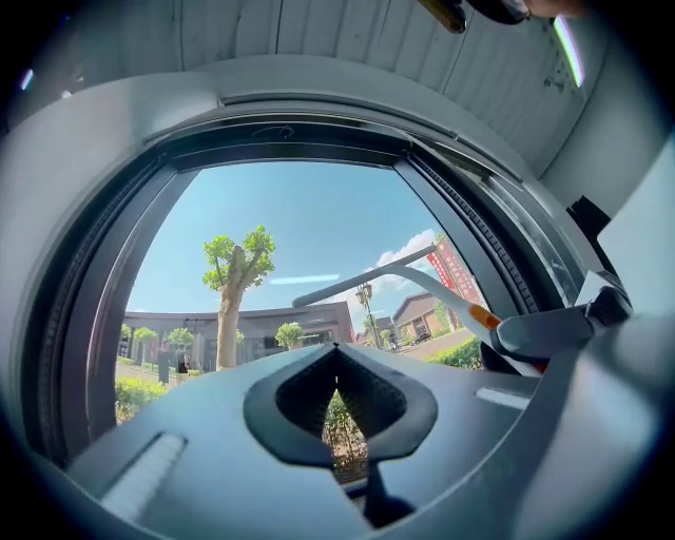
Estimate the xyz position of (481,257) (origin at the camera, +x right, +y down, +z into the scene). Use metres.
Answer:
(0.292, -0.016, 0.257)

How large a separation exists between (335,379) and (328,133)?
52.3 cm

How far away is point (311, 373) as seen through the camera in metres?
0.07

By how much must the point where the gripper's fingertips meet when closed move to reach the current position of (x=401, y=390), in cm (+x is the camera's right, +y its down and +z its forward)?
(1.8, -0.3, -5.9)

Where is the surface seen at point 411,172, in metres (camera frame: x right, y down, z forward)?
(0.232, -0.290, 0.427)

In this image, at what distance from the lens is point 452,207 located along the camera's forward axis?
12.33 inches

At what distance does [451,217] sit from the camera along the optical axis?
1.044 feet

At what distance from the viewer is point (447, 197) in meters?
0.33

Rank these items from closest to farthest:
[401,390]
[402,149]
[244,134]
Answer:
[401,390] → [244,134] → [402,149]

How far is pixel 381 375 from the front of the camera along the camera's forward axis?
63 millimetres

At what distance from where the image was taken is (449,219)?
325mm

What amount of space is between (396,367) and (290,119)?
1.734ft

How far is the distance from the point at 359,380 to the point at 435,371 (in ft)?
0.13

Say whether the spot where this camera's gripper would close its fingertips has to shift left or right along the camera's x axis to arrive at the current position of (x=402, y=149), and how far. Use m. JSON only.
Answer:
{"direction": "right", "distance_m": 0.206}

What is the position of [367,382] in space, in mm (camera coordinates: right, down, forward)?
(16, 60, 70)

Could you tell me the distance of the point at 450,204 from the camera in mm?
318

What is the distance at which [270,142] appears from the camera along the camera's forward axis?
13.30 inches

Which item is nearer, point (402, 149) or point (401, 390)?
point (401, 390)

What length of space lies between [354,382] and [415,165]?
1.800ft

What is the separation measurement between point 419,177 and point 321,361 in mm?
511

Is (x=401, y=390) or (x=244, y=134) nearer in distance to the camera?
(x=401, y=390)

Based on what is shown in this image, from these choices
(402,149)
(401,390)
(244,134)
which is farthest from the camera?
(402,149)

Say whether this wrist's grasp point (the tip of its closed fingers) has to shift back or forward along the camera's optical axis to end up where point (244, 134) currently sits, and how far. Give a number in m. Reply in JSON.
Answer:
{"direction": "forward", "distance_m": 0.203}

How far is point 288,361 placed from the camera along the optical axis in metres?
0.08

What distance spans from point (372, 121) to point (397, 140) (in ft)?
0.45
